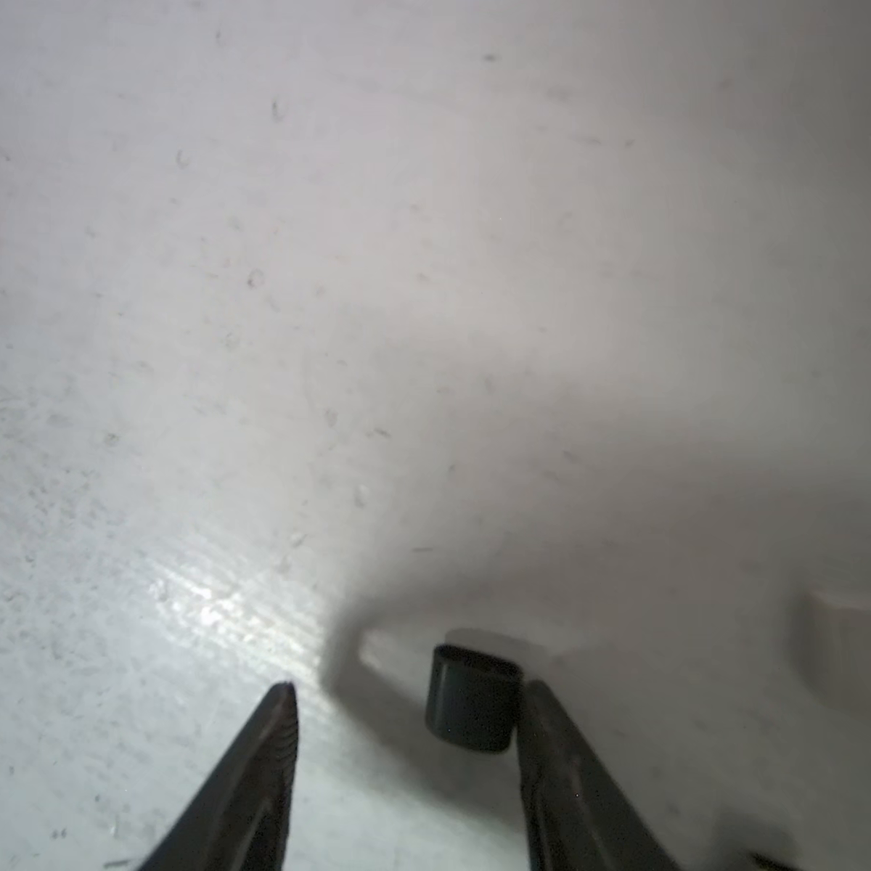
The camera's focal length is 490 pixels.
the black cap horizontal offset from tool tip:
13 mm right
